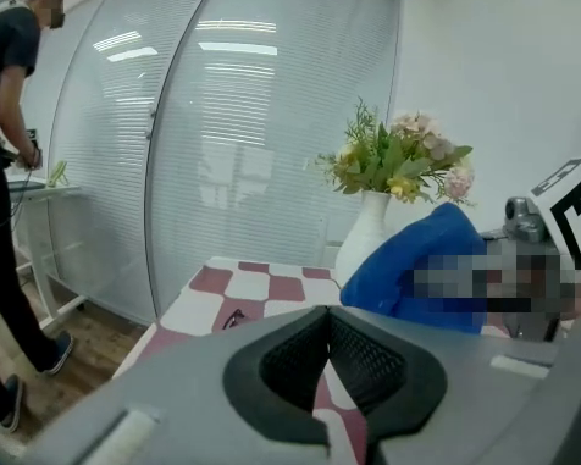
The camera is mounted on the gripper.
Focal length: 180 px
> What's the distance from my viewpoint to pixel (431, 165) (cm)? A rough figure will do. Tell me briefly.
That's 21cm.
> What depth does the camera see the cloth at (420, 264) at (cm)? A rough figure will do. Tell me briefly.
13cm from the camera.
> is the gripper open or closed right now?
the gripper looks closed, with its two dark fingertips touching or nearly touching.
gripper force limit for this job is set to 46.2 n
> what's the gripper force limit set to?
46.2 n
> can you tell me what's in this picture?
a robot gripper faces a table with a red and white checkered cover, a white vase of flowers and a blue cloth-like item, with someone standing off to the left.
